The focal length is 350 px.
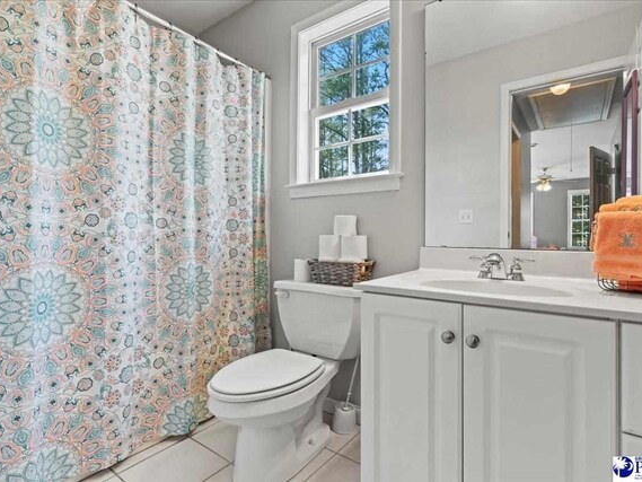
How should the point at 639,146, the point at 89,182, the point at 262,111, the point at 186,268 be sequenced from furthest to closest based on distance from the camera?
the point at 262,111, the point at 186,268, the point at 89,182, the point at 639,146

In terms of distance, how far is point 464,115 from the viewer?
59.8 inches

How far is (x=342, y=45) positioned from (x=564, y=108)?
1272mm

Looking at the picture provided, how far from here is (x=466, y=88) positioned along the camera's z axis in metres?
1.51

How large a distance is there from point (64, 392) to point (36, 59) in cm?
123

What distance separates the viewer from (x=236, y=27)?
2.37 m

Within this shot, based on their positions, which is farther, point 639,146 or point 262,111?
point 262,111

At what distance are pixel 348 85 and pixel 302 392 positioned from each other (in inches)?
65.4

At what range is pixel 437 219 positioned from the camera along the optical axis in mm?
1564

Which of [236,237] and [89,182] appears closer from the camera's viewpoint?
[89,182]

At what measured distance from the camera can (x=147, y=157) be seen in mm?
1587

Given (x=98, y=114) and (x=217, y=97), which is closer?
(x=98, y=114)

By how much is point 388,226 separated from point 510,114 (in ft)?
2.28

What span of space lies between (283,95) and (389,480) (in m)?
1.97

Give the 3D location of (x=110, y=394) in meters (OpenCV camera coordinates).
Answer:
(-0.87, 0.63, 1.45)

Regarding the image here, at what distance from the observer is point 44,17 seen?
1277mm

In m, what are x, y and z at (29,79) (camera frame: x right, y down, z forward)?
(-1.03, -0.57, 1.24)

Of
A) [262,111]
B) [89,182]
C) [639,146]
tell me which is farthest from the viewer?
[262,111]

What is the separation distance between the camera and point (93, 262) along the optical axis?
4.60ft

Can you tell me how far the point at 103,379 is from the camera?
4.70 feet

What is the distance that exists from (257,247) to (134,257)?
70cm

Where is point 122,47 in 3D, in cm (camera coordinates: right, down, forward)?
(-83, -81, 147)

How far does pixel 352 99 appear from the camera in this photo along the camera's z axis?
195 centimetres
